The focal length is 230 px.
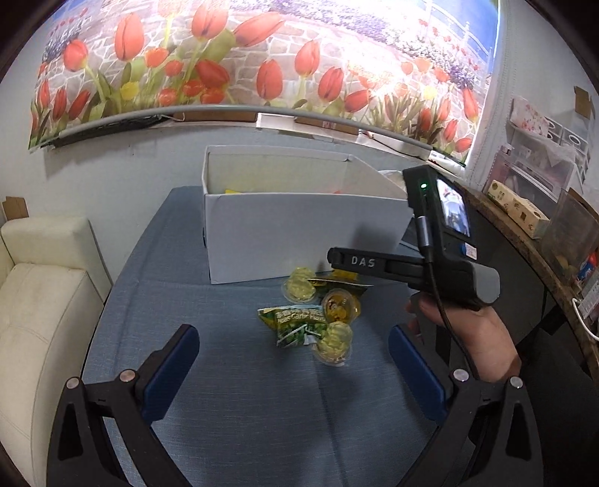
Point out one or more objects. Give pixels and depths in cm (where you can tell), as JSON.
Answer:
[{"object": "wooden shelf", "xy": [513, 232]}, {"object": "cream sofa", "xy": [37, 300]}, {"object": "blue table", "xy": [262, 420], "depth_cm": 16.4}, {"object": "white box", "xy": [300, 229], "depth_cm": 25.6}, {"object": "green packet", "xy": [296, 322], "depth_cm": 22.0}]

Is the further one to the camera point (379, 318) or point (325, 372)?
point (379, 318)

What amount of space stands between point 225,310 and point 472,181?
916mm

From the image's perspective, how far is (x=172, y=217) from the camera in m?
0.364

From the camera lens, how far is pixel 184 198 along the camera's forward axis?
0.420 m

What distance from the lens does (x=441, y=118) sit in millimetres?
524

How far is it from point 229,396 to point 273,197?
0.633 ft

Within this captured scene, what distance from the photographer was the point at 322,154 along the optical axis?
16.27 inches

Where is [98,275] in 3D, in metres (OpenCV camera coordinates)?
(-0.713, 0.057, 0.607)

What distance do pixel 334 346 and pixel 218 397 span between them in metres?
0.123

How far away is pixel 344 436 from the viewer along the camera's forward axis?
159 mm

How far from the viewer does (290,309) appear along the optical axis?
8.88 inches

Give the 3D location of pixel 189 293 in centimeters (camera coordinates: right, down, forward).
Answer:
(-12.6, 4.1, 25.2)

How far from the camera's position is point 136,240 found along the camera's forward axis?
2.017 ft

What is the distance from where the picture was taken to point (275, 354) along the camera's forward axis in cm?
21.8

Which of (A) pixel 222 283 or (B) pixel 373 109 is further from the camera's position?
(B) pixel 373 109

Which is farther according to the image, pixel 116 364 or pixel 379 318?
pixel 379 318

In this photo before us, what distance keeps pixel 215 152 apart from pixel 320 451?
433mm
